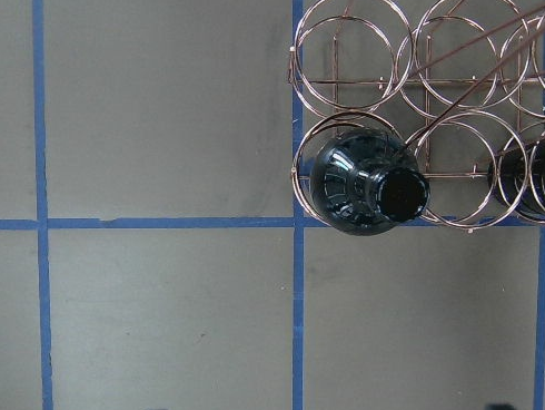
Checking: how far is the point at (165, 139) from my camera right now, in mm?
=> 492
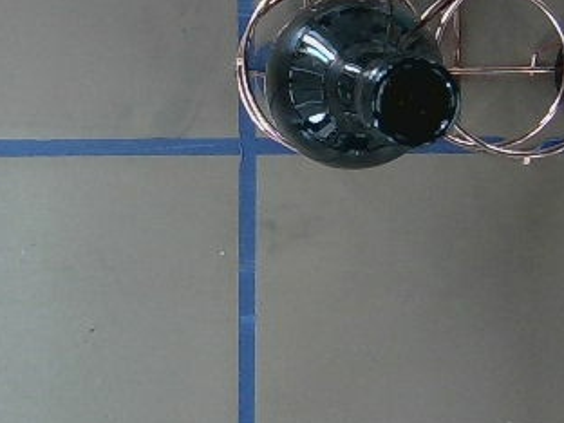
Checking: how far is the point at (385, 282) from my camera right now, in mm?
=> 507
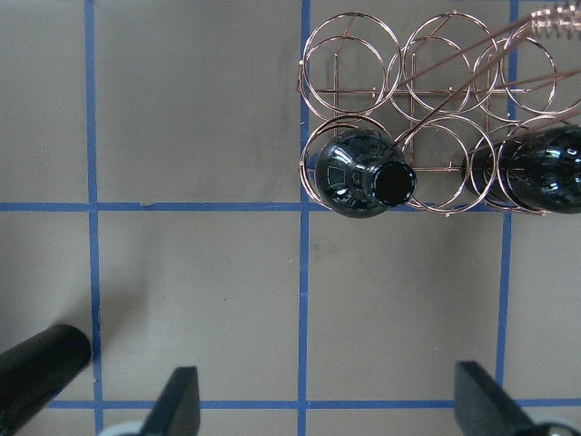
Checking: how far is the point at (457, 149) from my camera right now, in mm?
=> 484
